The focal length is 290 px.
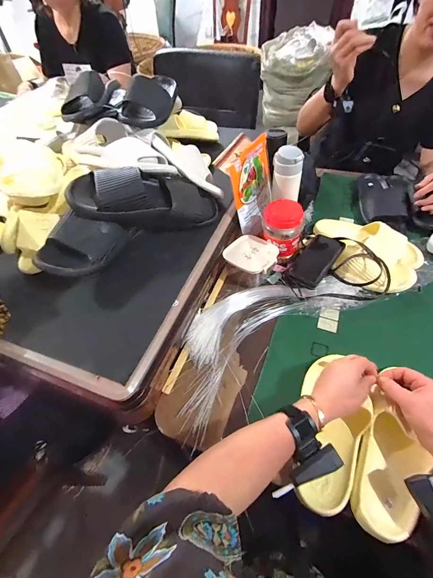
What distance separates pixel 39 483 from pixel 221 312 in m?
0.721

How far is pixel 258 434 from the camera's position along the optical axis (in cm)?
37.6

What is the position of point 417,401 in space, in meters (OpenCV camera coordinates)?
(0.288, 0.160, 0.408)

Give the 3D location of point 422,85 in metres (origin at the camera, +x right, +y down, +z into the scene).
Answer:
(0.643, -0.636, 0.891)

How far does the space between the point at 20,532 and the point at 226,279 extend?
870 millimetres

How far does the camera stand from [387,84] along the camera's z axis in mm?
926

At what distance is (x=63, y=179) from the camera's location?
0.603 meters

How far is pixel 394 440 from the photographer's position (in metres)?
0.458

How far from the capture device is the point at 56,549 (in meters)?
0.907

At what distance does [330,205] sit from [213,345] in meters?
0.589

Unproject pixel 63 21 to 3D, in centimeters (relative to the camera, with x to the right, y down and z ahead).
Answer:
(-62.2, -108.7, 116.0)

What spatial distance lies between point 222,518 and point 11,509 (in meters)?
0.744

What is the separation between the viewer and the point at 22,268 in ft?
1.898

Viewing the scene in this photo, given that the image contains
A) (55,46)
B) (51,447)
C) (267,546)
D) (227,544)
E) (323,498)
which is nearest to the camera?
(227,544)

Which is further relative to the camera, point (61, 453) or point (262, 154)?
point (61, 453)

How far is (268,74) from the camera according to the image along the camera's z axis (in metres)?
2.120

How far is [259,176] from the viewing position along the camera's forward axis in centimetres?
71.9

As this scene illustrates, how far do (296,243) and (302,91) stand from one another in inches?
78.07

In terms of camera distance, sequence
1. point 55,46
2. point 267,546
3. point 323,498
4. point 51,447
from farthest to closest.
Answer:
1. point 55,46
2. point 51,447
3. point 267,546
4. point 323,498

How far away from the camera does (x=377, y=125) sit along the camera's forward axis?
100.3cm

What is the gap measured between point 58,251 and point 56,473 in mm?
715

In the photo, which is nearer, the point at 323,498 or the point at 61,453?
the point at 323,498
